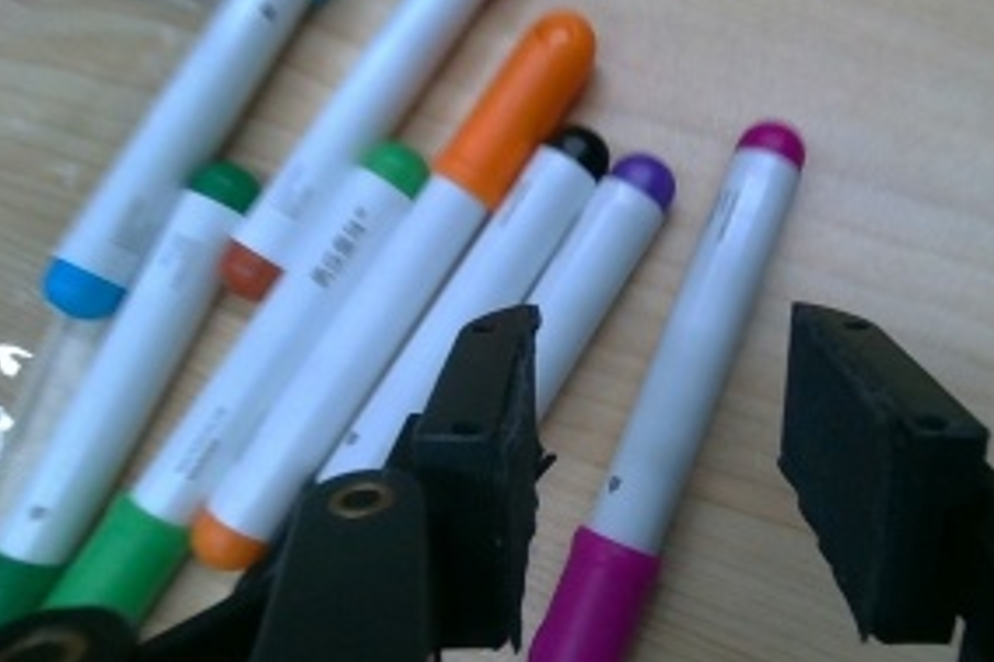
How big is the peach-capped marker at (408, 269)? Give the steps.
True span ≈ 13.5 cm
Edges: (206, 563), (581, 18)
Apparent span = sqrt((581 - 206)^2 + (563 - 18)^2) = 662 px
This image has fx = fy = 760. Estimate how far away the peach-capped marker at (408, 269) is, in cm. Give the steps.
Distance from the camera = focal length * true span / apparent span = 760 * 13.5 / 662 = 15.5 cm
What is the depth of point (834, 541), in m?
0.087
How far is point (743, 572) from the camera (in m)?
0.149
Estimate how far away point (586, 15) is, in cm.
17.9
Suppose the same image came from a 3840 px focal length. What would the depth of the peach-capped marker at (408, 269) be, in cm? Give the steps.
Distance from the camera = focal length * true span / apparent span = 3840 * 13.5 / 662 = 78.3 cm
